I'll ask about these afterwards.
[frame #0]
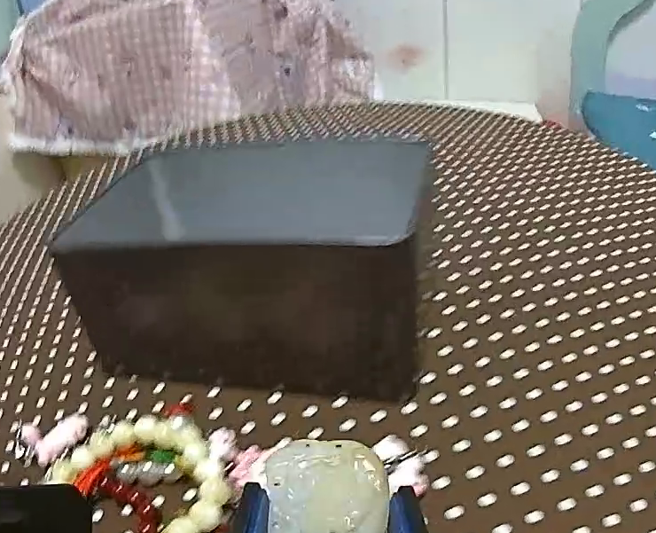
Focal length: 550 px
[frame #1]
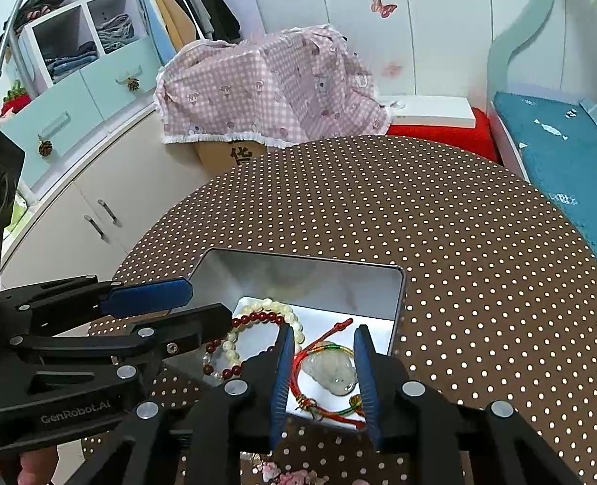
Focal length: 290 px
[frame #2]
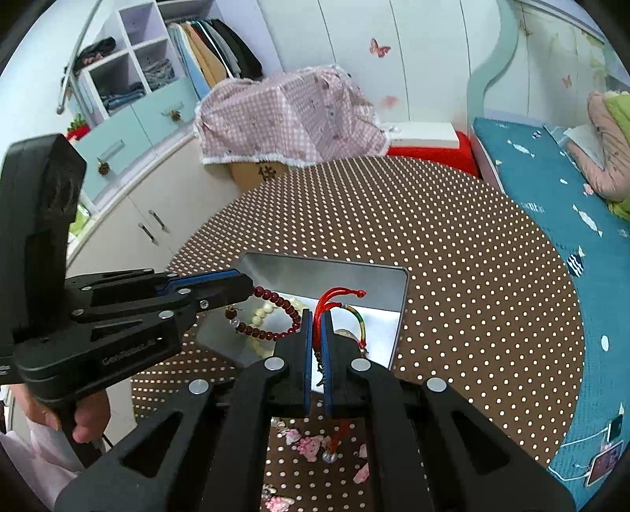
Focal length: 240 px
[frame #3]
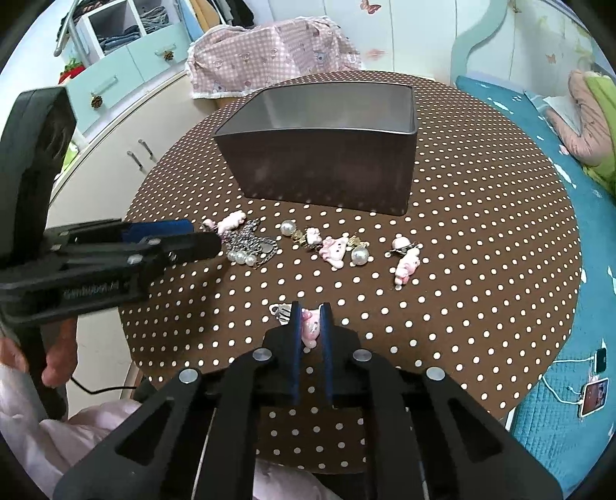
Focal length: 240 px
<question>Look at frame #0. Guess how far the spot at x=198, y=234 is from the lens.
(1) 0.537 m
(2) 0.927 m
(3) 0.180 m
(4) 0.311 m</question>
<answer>3</answer>
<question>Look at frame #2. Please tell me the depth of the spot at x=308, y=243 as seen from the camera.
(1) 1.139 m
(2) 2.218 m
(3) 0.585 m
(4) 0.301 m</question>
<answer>4</answer>
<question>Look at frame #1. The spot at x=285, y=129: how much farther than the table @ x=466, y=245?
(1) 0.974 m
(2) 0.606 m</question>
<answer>2</answer>
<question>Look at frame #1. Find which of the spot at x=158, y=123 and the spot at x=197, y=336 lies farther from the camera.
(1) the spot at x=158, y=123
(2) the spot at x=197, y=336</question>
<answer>1</answer>
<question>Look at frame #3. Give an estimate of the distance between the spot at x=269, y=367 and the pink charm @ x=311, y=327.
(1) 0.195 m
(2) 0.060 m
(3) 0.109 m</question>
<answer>2</answer>
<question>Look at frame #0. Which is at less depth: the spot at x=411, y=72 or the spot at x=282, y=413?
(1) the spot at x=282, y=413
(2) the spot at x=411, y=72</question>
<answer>1</answer>
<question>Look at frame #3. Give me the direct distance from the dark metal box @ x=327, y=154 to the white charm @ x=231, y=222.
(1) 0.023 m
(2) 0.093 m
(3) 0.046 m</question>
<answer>2</answer>
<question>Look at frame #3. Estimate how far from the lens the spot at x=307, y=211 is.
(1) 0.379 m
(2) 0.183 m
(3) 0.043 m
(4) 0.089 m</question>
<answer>2</answer>
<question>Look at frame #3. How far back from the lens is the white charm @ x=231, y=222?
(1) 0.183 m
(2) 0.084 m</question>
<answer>1</answer>
